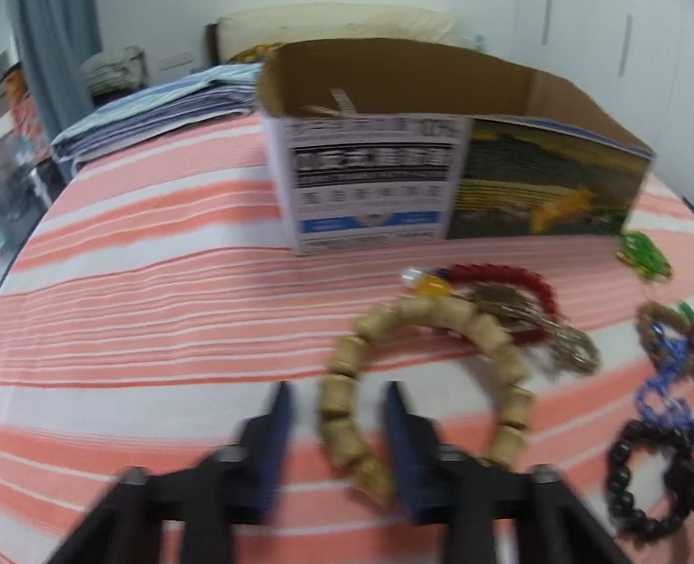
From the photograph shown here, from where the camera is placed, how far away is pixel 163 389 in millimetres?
122

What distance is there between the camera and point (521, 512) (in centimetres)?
6.0

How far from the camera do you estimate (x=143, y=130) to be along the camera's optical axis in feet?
1.078

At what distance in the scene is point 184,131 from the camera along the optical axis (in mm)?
338

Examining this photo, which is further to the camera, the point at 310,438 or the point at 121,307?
the point at 121,307

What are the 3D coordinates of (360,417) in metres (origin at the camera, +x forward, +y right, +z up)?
(0.117, 0.005, -0.052)

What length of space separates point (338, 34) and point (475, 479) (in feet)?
7.665

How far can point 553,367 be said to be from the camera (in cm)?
13.0

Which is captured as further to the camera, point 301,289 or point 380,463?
point 301,289

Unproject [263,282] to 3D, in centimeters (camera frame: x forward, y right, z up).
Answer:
(16.5, -4.3, 0.0)

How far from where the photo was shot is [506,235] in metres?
0.189

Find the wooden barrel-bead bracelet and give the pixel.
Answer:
[423, 378]

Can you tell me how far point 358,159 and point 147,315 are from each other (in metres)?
0.133

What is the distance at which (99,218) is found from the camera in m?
0.219

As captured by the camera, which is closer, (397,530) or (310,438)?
(397,530)

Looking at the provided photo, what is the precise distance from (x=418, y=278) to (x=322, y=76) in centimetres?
23.2

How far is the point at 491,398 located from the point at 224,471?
0.107 metres

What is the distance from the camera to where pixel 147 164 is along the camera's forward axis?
0.282 m
